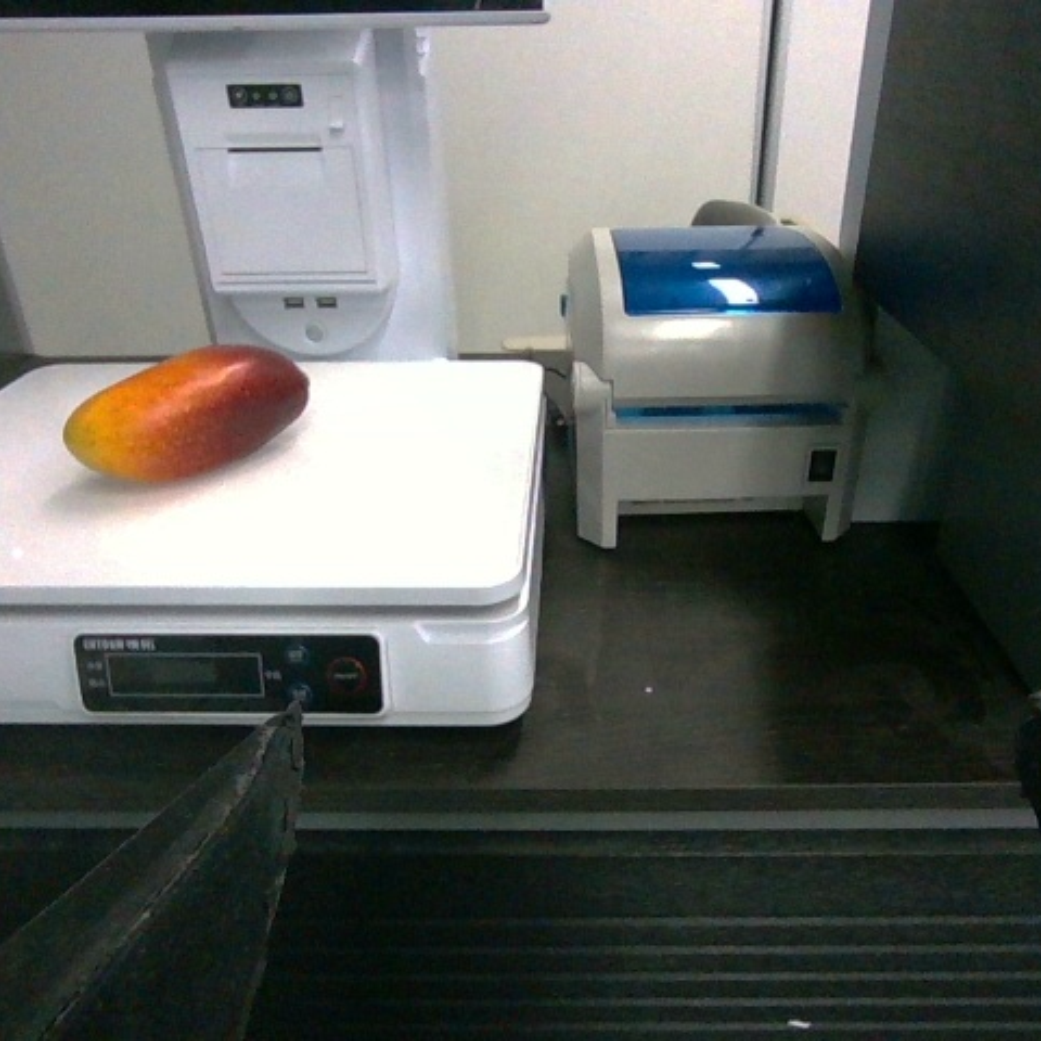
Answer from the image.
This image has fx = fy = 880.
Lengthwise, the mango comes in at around 4.5 inches.
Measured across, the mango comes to 2.3 inches.
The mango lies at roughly 16.7 inches from the camera.
